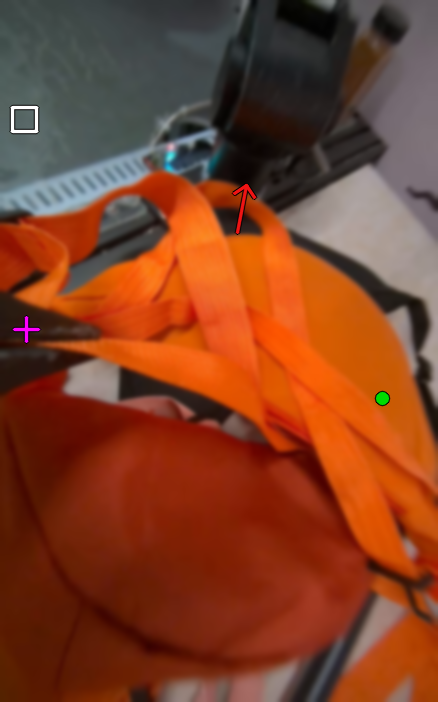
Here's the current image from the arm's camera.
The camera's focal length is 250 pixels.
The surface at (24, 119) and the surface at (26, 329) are 31.9 cm apart.
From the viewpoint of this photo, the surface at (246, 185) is 25.1 cm away.
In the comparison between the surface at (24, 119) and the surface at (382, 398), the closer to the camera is the surface at (382, 398).
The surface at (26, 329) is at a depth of 6.2 cm.
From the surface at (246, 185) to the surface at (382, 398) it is 23.4 cm.
